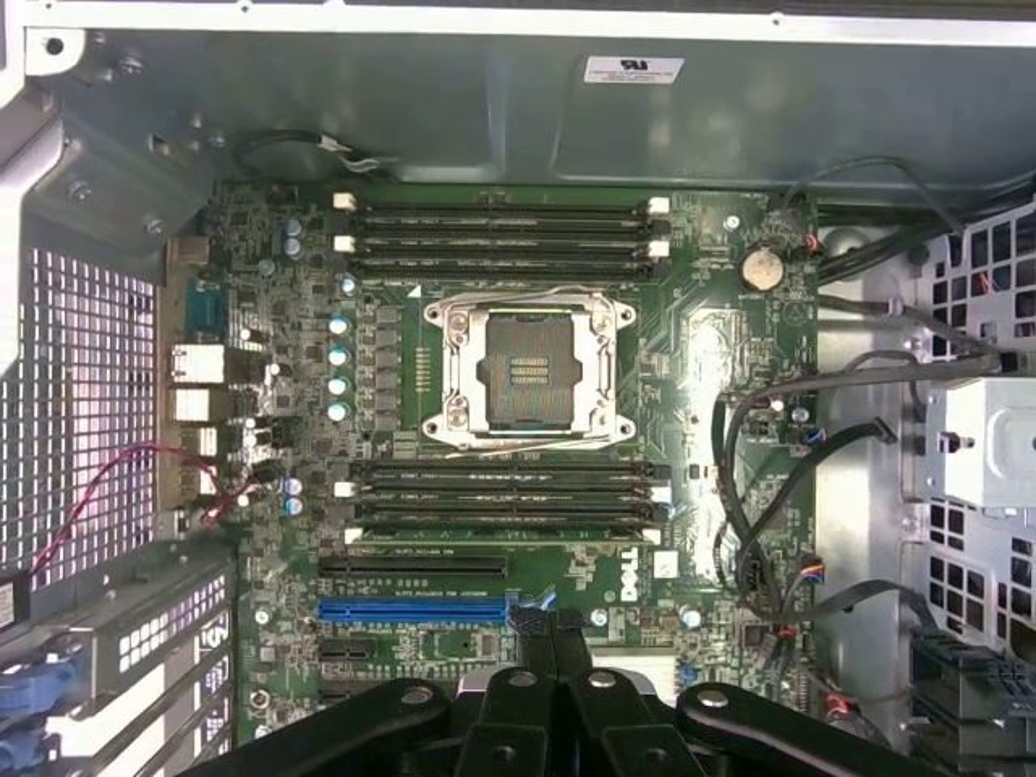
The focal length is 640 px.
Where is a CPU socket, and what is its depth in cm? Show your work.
Location: (530, 360)
Edges: (444, 370), (615, 370)
Size in the image = 615 − 444 = 171 px
Physical size ≈ 8.4 cm
Distance = focal length × physical size / size in the image = 640 × 8.4 / 171 = 31.4 cm
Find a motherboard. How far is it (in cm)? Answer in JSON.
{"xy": [455, 387], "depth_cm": 31.2}
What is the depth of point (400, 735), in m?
0.09
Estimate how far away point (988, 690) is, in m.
0.25
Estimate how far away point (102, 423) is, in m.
0.24
